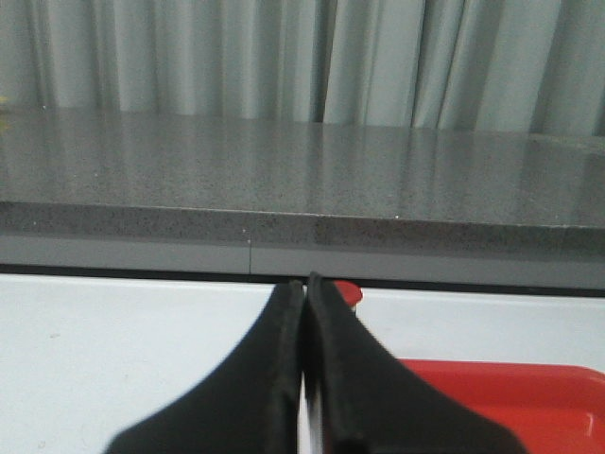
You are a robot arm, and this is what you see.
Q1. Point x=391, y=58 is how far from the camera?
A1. Its depth is about 110.3 cm.

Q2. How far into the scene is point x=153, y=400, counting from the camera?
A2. I'd say 39.3 cm.

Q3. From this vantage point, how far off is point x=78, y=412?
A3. 37.6 cm, roughly.

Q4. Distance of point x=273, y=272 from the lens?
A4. 59.0 cm.

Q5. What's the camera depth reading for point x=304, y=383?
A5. Somewhere near 10.5 cm.

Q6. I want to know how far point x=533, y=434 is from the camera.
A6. Roughly 37.9 cm from the viewpoint.

